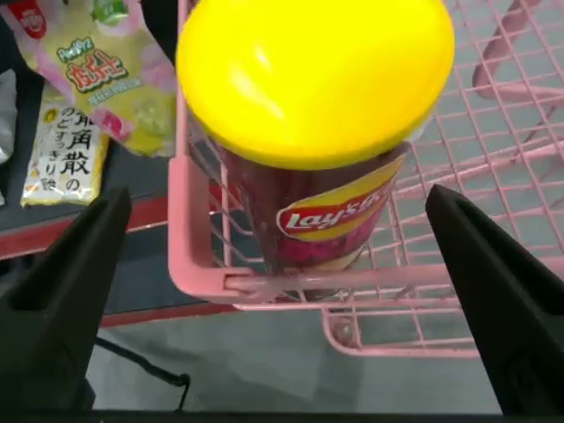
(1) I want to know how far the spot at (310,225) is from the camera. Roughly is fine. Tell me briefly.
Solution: The spot at (310,225) sits 0.13 m from the camera.
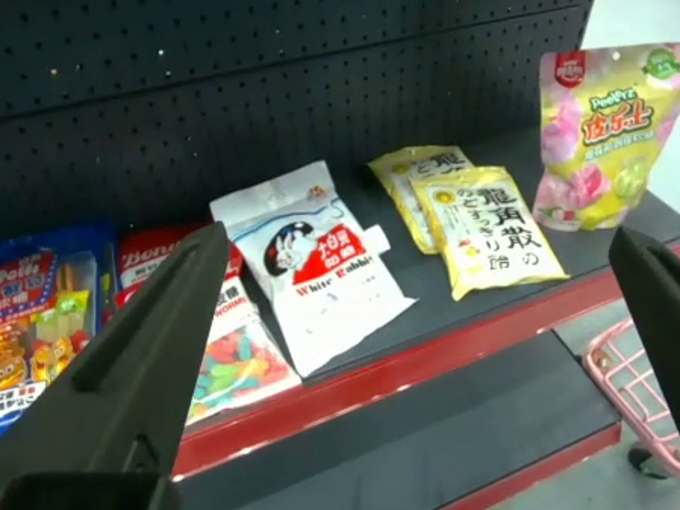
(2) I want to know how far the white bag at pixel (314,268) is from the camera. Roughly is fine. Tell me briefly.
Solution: The white bag at pixel (314,268) sits 0.49 m from the camera.
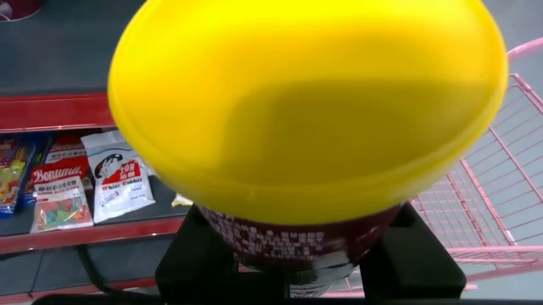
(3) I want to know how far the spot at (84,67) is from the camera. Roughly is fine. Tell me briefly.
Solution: The spot at (84,67) sits 0.33 m from the camera.
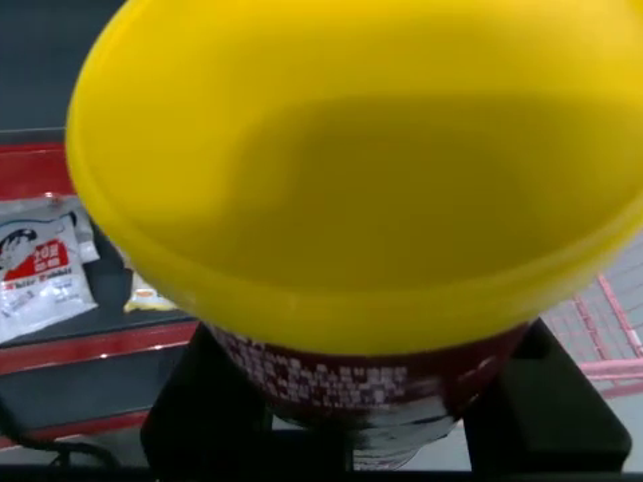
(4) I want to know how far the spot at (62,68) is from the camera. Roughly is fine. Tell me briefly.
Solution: The spot at (62,68) sits 0.32 m from the camera.
